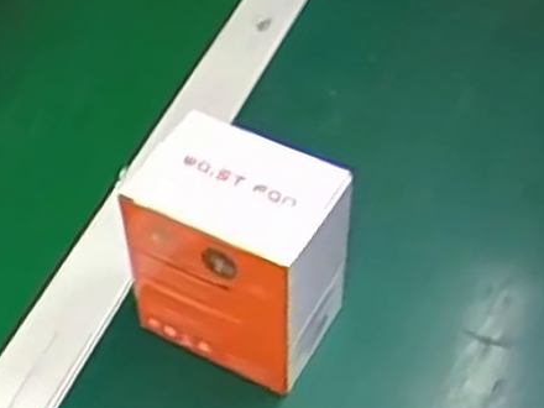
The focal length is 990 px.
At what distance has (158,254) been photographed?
447 mm

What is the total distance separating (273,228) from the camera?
41.6 centimetres

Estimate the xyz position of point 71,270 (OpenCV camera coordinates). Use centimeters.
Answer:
(-11.1, 3.7, 54.2)

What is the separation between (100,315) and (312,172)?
0.14 meters

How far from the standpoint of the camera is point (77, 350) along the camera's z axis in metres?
0.49

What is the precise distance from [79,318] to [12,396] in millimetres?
52

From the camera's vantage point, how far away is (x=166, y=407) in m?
0.47

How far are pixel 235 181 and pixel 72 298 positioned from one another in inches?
5.49

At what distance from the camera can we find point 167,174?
1.435 ft

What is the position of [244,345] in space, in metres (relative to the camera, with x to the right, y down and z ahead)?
(-0.013, 0.067, 0.464)

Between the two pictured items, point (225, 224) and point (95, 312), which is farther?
point (95, 312)

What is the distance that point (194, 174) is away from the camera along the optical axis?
0.44 metres

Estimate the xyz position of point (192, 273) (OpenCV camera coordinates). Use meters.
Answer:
(-0.036, 0.031, 0.444)

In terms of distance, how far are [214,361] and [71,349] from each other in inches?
2.88

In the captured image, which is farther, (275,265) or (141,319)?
(141,319)

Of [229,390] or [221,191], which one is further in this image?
[229,390]

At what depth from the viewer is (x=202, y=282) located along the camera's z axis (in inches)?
17.46

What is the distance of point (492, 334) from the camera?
0.50 meters

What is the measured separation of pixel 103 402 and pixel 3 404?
0.173 ft

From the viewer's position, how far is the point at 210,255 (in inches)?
16.75

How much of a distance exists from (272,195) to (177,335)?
0.10 meters
